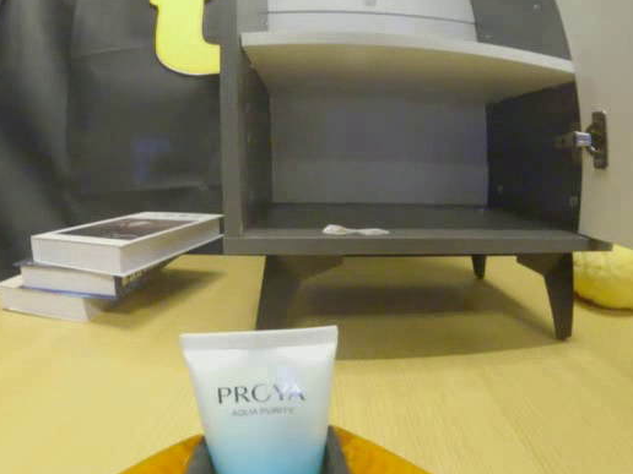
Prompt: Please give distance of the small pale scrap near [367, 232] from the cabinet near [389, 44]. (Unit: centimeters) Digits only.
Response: 7.8

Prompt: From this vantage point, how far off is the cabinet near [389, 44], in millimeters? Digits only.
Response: 121

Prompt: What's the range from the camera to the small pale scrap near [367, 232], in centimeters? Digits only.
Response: 14.3

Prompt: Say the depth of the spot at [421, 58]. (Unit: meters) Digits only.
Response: 0.134

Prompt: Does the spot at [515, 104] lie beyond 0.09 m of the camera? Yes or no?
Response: yes

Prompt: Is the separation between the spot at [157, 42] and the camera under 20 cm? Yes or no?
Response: no

